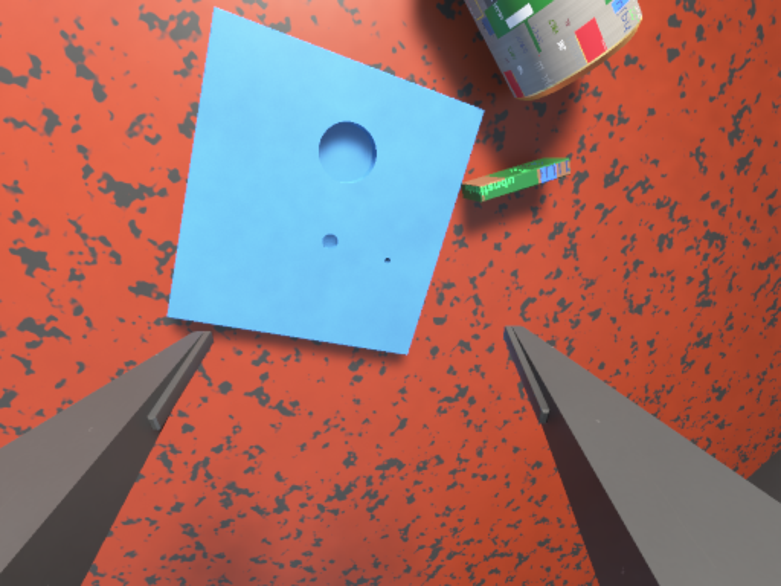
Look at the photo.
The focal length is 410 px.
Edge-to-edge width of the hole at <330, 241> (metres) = 0.010
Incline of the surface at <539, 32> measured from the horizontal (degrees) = 49
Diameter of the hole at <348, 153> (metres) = 0.036
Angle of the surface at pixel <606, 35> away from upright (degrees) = 82
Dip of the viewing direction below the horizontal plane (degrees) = 67
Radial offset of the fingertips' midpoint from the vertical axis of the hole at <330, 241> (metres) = 0.009
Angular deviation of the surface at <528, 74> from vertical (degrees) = 18
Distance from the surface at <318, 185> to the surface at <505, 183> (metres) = 0.120
